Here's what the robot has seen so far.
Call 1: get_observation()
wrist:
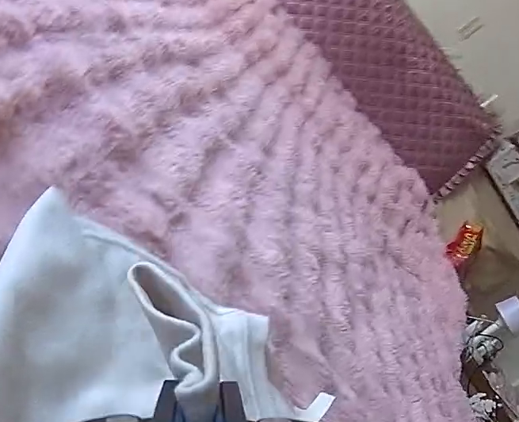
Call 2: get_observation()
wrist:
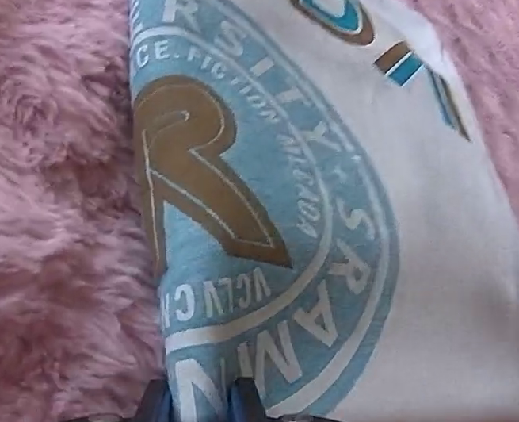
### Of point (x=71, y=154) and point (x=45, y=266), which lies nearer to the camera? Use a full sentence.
Of point (x=71, y=154) and point (x=45, y=266), the shallower in depth is point (x=45, y=266).

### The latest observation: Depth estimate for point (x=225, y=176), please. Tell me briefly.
Point (x=225, y=176) lies at roughly 18.2 cm from the camera.

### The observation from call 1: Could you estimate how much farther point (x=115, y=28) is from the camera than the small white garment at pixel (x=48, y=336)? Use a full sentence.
How much farther point (x=115, y=28) is than the small white garment at pixel (x=48, y=336) from the camera: 40.1 cm.

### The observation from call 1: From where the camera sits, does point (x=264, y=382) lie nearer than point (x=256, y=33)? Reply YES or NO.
YES.

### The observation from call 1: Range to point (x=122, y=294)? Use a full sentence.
The estimated depth of point (x=122, y=294) from the camera is 31.1 cm.

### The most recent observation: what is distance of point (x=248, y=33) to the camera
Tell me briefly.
The distance from the camera to point (x=248, y=33) is 22.8 cm.

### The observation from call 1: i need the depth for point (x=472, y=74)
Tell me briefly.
Point (x=472, y=74) lies at roughly 200.0 cm from the camera.

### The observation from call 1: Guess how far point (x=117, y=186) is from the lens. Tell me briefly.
Point (x=117, y=186) has a depth from the camera of 39.1 cm.

